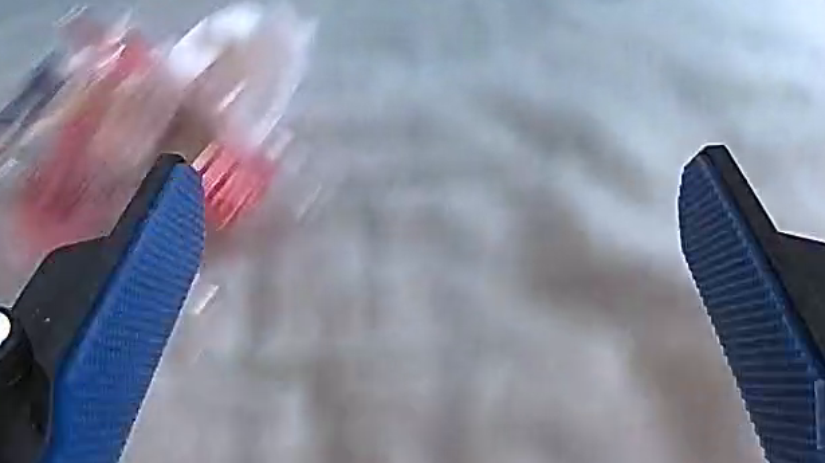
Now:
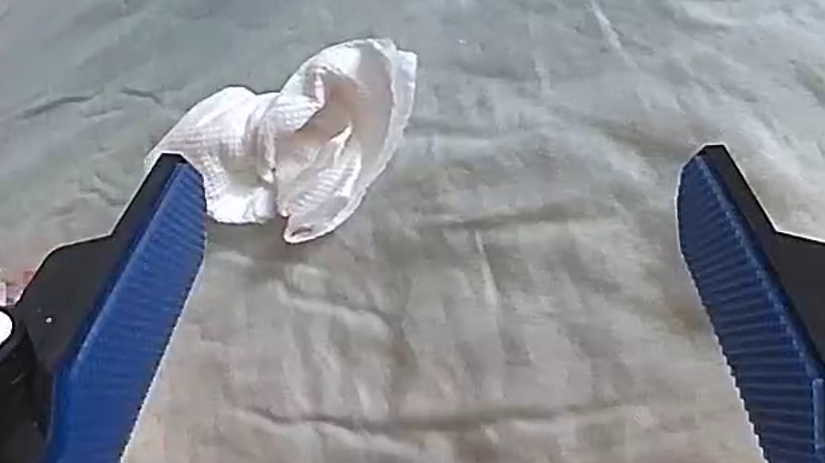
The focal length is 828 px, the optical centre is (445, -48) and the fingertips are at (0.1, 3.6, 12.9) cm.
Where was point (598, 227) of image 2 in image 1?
[470, 198]
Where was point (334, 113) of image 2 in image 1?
[228, 68]
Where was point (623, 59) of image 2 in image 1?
[506, 45]
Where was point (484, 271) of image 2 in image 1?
[357, 232]
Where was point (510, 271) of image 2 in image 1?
[381, 234]
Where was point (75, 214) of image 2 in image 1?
out of view
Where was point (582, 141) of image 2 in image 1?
[459, 116]
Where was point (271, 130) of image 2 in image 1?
[165, 78]
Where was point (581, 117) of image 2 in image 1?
[461, 94]
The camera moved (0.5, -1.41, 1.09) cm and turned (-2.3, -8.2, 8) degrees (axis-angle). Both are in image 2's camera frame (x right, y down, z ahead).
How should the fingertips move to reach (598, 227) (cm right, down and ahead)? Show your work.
Match in image 1: (470, 198)
Lens distortion: too large to triangulate
Depth ~ 16.6 cm
Right of the camera ~ 3.3 cm
Down from the camera ~ 5.8 cm
From the fingertips = (right, down, depth) - fingertips = (3.3, 5.8, 16.6) - (0.1, 3.6, 12.9) = (3.2, 2.2, 3.7) cm
Would closing now pinch that exact spot? no
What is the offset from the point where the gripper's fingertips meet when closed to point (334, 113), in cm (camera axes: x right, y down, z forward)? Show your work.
Match in image 1: (228, 68)
Lens distortion: small
With the camera's turn undone = (228, 68) rotated by (2.3, 8.2, -8) degrees = (367, 52)
Disparity in y = 52 - 113 = -61 px
Pixels from centre = 52 - (-48) = 100 px
Depth = (focal length * move down - pixels from centre * move ahead) / disparity = (828 * (-1.41) - 100 * 1.09) / (-61) = (-1167.48 - 109) / (-61) = -1276.48 / (-61) = 20.9 cm
Right of the camera = (x - centre x) * depth / focal length = (334 - 445) * 20.9 / 828 = -2.8 cm
Down from the camera = (y - centre y) * depth / focal length = (113 - (-48)) * 20.9 / 828 = 4.1 cm
From the fingertips = (right, down, depth) - fingertips = (-2.8, 4.1, 20.9) - (0.1, 3.6, 12.9) = (-2.9, 0.5, 8.0) cm
Would closing now pinch that exact spot? no
